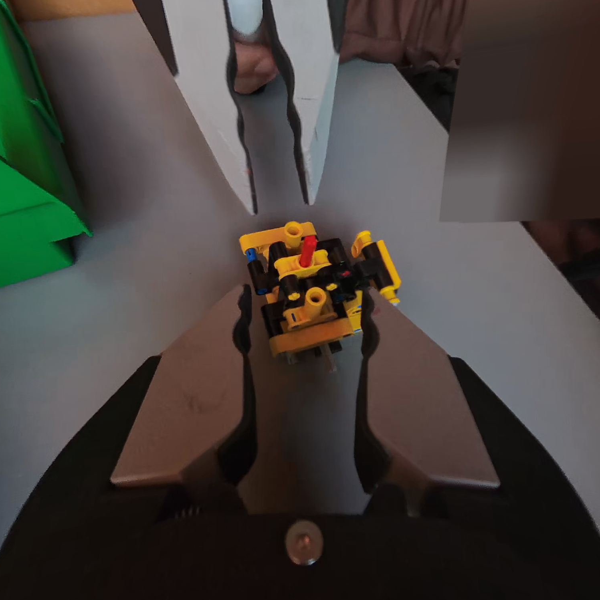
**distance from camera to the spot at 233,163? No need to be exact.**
15 cm

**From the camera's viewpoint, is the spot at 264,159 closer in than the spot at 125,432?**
nope

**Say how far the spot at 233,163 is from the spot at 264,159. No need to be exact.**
8 cm

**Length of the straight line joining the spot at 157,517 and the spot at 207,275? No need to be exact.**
14 cm

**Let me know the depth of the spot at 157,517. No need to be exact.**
5 cm

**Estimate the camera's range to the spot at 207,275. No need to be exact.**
19 cm

